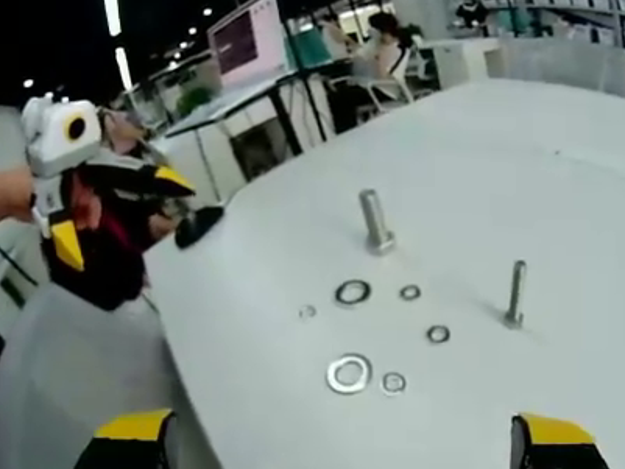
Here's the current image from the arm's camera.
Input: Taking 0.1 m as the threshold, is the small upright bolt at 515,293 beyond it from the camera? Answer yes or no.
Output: Yes.
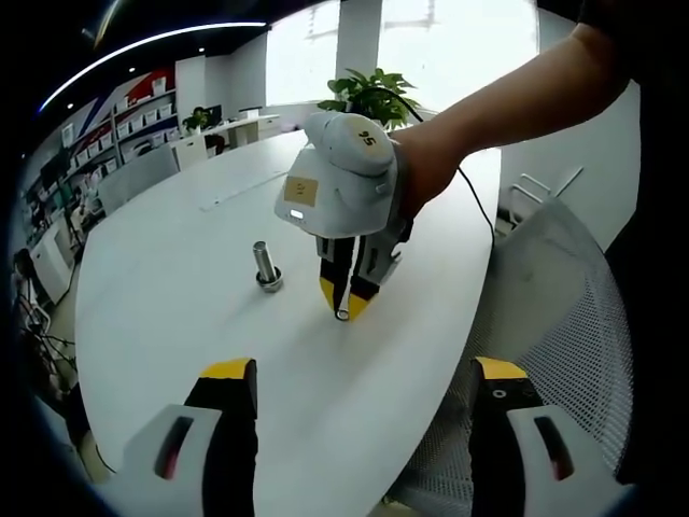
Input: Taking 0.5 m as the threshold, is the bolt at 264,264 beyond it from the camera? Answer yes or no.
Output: No.
